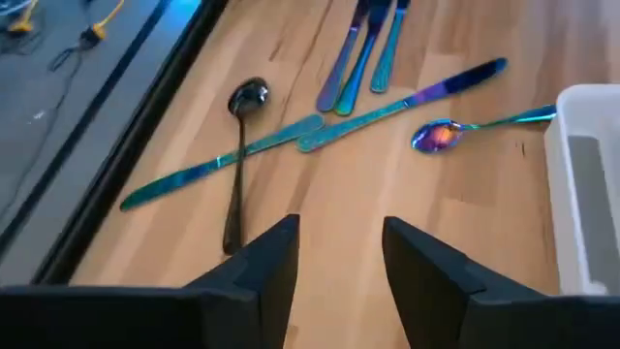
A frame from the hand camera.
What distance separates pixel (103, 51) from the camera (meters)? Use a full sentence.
Looking through the camera, pixel (103, 51) is about 1.585 m away.
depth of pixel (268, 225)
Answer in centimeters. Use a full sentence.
Seen from the camera, pixel (268, 225) lies at a depth of 29.0 cm.
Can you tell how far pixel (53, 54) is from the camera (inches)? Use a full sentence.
The z-distance from the camera to pixel (53, 54) is 64.6 in.
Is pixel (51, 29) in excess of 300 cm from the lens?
no
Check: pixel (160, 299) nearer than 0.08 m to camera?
yes
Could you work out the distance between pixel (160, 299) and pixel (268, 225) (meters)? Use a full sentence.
From pixel (160, 299) to pixel (268, 225) it is 0.258 m.
